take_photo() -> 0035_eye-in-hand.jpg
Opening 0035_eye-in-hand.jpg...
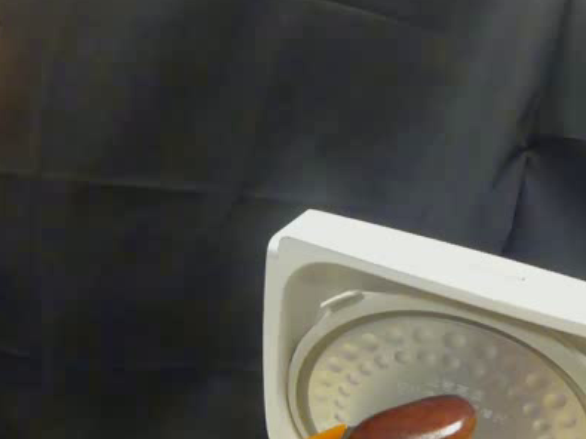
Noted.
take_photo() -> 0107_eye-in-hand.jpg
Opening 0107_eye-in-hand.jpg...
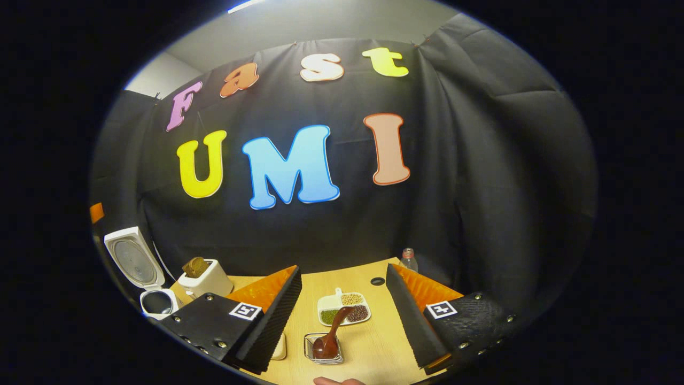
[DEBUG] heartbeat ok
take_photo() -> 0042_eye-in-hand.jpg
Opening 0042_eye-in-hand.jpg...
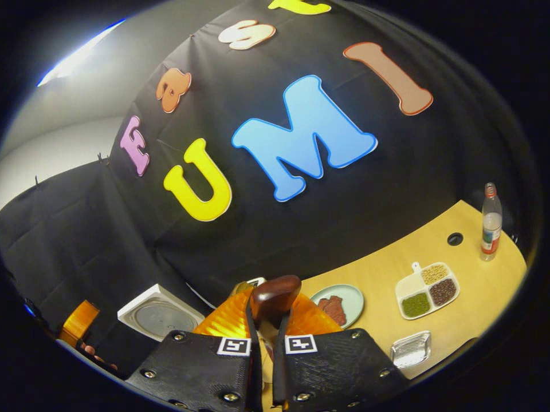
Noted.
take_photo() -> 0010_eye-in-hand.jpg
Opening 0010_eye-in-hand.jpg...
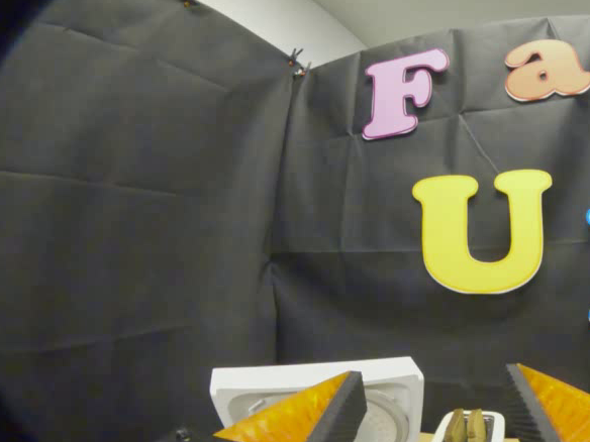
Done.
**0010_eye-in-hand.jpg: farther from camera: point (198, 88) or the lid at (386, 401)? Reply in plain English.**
Between point (198, 88) and the lid at (386, 401), the greater distance from the camera belongs to point (198, 88).

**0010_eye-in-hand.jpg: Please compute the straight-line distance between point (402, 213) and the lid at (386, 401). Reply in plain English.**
A straight line from point (402, 213) to the lid at (386, 401) would be 23.7 inches long.

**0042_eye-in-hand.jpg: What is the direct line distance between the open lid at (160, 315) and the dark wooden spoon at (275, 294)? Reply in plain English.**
Between the open lid at (160, 315) and the dark wooden spoon at (275, 294), the distance is 19.1 inches.

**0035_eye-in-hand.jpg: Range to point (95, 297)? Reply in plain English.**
The distance between the lens and point (95, 297) is 31.5 inches.

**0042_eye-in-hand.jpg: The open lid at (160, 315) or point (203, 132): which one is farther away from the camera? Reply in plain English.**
From the camera's viewpoint, the farther of the open lid at (160, 315) and point (203, 132) is point (203, 132).

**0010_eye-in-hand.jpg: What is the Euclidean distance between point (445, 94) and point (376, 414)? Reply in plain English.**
In the real scene, point (445, 94) and point (376, 414) are separated by 36.4 inches, point to point.

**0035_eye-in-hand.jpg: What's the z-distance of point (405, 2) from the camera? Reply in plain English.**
Point (405, 2) lies at roughly 31.9 inches from the camera.

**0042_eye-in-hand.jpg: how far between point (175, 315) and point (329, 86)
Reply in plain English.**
The distance from point (175, 315) to point (329, 86) is 32.2 inches.

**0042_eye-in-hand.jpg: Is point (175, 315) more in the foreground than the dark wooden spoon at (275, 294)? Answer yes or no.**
no

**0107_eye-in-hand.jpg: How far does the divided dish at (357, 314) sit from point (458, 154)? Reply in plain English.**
The direct distance between point (458, 154) and the divided dish at (357, 314) works out to 28.7 inches.

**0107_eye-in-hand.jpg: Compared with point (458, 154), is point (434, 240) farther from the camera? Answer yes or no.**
yes

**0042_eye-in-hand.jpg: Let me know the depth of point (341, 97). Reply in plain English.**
The depth at point (341, 97) is 15.1 inches.

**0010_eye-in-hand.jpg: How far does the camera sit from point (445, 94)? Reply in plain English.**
The z-distance from the camera to point (445, 94) is 32.0 inches.

